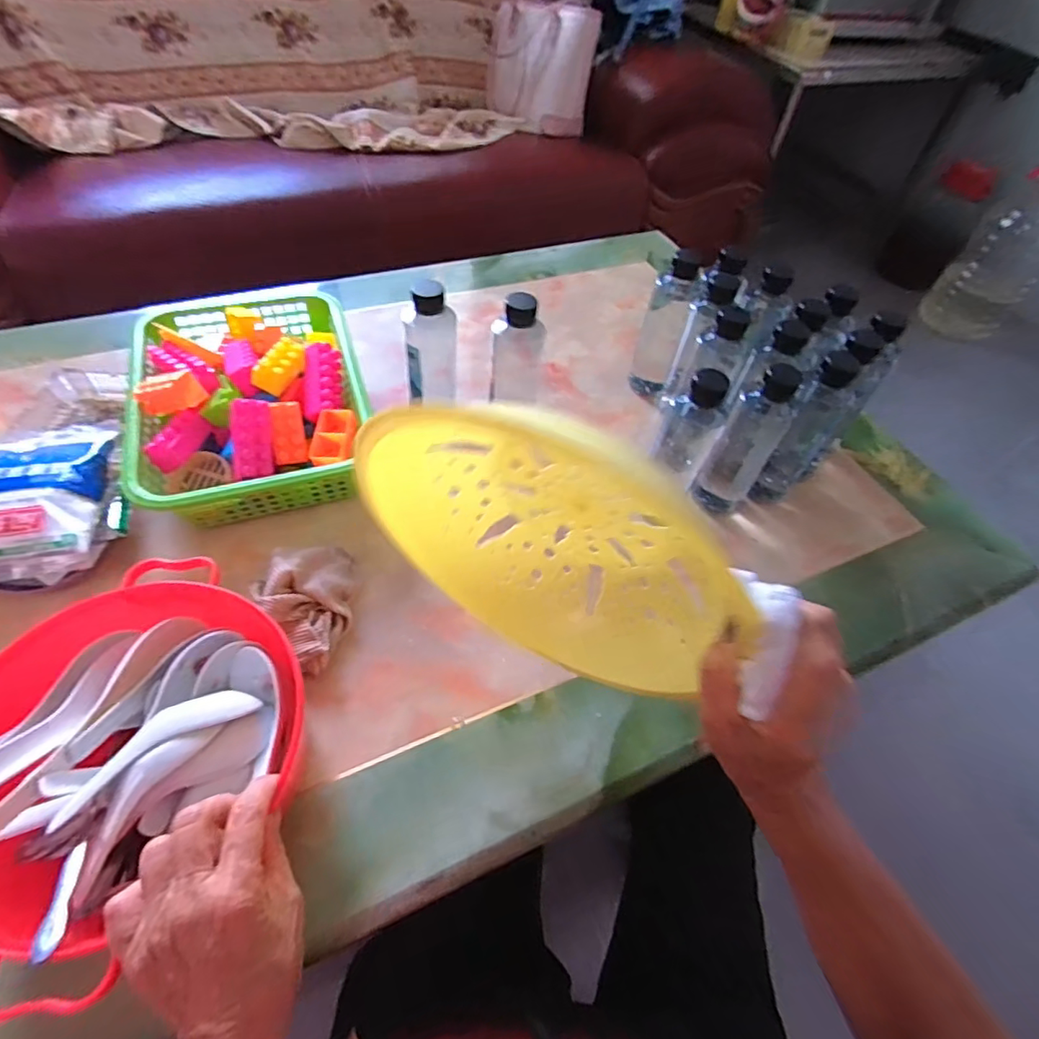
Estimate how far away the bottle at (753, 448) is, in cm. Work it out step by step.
Endpoints: (792, 366), (709, 512)
Actual span ≈ 16.8 cm
Apparent span = √((792 − 709)² + (512 − 366)²) = 168 px
Focal length ≈ 540 px
Depth = focal length × actual span ÷ apparent span = 540 × 16.8 ÷ 168 = 54.0 cm
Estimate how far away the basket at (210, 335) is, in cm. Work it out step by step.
Endpoints: (125, 410), (371, 410)
Actual span ≈ 26.3 cm
Apparent span = 371 − 125 = 246 px
Depth = focal length × actual span ÷ apparent span = 540 × 26.3 ÷ 246 = 57.7 cm
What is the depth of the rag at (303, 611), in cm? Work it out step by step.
Endpoints: (309, 547), (309, 677)
Actual span ≈ 11.4 cm
Apparent span = 677 − 547 = 130 px
Depth = focal length × actual span ÷ apparent span = 540 × 11.4 ÷ 130 = 47.4 cm
